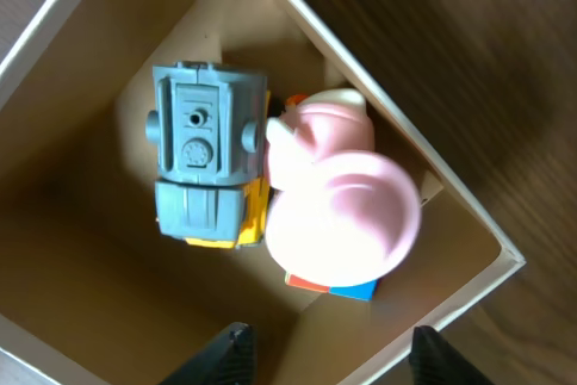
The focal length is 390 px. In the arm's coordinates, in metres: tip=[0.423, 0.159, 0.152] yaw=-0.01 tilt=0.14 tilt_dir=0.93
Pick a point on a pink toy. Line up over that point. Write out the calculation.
Pink toy: pixel (346, 212)
Going straight down, the gripper lands at: (317, 242)
Gap right in the picture ≈ 0.012 m
Gap up in the picture ≈ 0.013 m
Picture right, in the arm's axes = (cos(yaw), sin(yaw)) = (cos(-0.01), sin(-0.01)) = (1.000, -0.010)
Picture up, in the arm's axes = (-sin(yaw), cos(yaw)) = (0.010, 1.000)
Move = gap right × picture right + gap up × picture up = 0.012 × (1.000, -0.010) + 0.013 × (0.010, 1.000) = (0.012, 0.013) m
New position = tip + move = (0.423, 0.159) + (0.012, 0.013) = (0.435, 0.172) m
Distance to move = √(0.012² + 0.013²) = 0.018 m
Lined up already (within 0.02 m)? 0.018 < 0.02, so yes
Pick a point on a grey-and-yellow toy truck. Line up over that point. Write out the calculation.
Grey-and-yellow toy truck: pixel (205, 124)
Going straight down, the gripper lands at: (317, 242)
Gap right in the picture ≈ -0.045 m
Gap up in the picture ≈ 0.047 m
Picture right, in the arm's axes = (cos(yaw), sin(yaw)) = (cos(-0.01), sin(-0.01)) = (1.000, -0.010)
Picture up, in the arm's axes = (-sin(yaw), cos(yaw)) = (0.010, 1.000)
Move = gap right × picture right + gap up × picture up = -0.045 × (1.000, -0.010) + 0.047 × (0.010, 1.000) = (-0.045, 0.047) m
New position = tip + move = (0.423, 0.159) + (-0.045, 0.047) = (0.378, 0.206) m
Distance to move = √((-0.045)² + 0.047²) = 0.065 m
Lined up already (within 0.02 m)? 0.065 ≥ 0.02, so no
